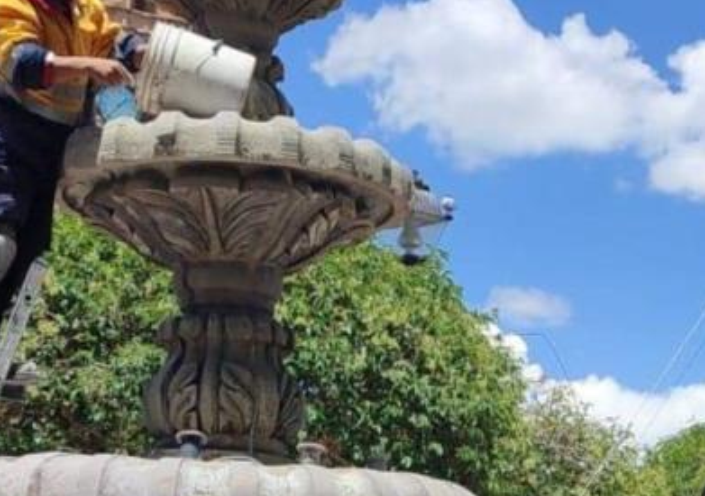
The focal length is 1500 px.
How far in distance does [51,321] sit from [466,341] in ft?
20.9

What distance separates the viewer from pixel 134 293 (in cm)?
2092

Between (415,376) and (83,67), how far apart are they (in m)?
15.6

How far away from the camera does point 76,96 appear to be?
6.14 m

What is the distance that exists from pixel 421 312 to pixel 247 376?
51.1 ft

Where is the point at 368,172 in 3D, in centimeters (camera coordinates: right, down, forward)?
(7, -31, 624)

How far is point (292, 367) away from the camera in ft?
65.9

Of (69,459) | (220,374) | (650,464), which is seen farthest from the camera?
(650,464)

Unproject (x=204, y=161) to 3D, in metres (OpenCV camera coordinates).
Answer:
(-0.60, -0.35, 6.06)

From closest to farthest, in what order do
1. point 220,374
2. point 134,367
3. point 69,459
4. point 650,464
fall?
1. point 69,459
2. point 220,374
3. point 134,367
4. point 650,464

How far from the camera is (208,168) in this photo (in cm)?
617

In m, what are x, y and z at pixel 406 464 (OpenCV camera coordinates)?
(0.74, 2.95, 20.41)

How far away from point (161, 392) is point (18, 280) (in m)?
0.94

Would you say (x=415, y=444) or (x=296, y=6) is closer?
(x=296, y=6)

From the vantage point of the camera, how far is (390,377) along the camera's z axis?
68.2ft

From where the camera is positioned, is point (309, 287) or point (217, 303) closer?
point (217, 303)

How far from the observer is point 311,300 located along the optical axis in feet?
69.2

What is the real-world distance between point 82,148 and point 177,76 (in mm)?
493

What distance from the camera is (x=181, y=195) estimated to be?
249 inches

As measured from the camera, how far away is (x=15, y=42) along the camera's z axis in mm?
5872

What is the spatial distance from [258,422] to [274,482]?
45.2 inches

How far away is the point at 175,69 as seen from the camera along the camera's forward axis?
244 inches
